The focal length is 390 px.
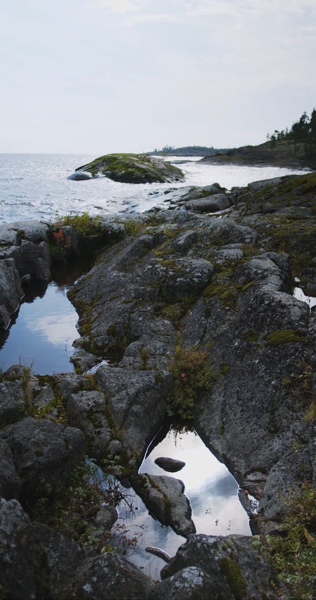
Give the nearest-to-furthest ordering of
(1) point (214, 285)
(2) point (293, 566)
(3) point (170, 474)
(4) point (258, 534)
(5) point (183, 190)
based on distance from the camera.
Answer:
(2) point (293, 566), (4) point (258, 534), (3) point (170, 474), (1) point (214, 285), (5) point (183, 190)

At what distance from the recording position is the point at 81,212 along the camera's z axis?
143ft

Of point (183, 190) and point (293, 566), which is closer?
point (293, 566)

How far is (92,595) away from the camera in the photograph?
197 inches

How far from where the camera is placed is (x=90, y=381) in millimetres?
11992

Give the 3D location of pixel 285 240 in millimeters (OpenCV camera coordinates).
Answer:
(6067, -2815, 18609)

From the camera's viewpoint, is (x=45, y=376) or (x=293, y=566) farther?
(x=45, y=376)

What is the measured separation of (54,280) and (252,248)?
12915 mm

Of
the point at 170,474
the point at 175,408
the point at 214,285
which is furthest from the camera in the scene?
the point at 214,285

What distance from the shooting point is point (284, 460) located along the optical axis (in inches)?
343

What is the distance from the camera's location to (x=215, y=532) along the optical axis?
809 centimetres

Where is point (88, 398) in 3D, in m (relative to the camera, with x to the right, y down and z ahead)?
(-1.96, 2.76, 10.98)

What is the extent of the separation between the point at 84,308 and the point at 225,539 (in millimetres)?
14180

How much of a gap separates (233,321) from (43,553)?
9096 mm

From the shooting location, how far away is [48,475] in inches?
314

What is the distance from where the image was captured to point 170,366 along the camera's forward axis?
12469 mm

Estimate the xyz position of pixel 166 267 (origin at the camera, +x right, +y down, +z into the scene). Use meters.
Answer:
(0.38, -1.46, 17.48)

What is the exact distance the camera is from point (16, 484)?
7000mm

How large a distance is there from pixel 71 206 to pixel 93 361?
122 feet

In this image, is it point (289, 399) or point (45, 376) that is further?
point (45, 376)

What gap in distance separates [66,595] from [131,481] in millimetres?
4334

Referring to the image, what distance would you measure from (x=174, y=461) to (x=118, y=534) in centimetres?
243

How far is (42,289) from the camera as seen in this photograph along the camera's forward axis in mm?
23125
